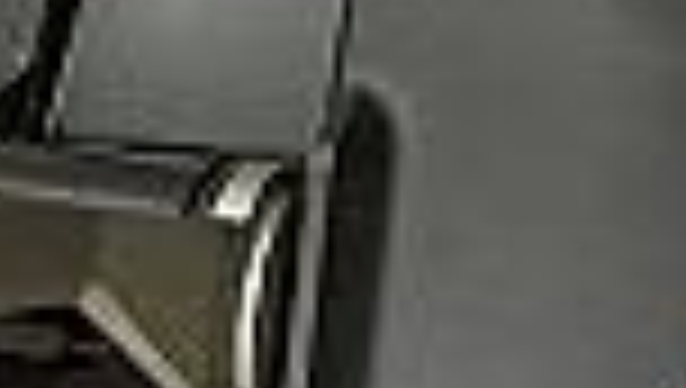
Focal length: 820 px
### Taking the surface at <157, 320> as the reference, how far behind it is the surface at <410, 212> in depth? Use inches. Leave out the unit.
4.6

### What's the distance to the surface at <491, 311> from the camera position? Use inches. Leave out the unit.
16.0

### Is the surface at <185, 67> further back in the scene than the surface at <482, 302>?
yes

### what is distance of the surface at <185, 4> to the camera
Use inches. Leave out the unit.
18.8

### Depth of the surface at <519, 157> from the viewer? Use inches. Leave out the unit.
16.2

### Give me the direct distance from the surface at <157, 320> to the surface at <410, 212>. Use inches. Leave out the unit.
6.2

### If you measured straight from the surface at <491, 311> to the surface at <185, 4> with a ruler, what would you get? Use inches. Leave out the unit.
9.7

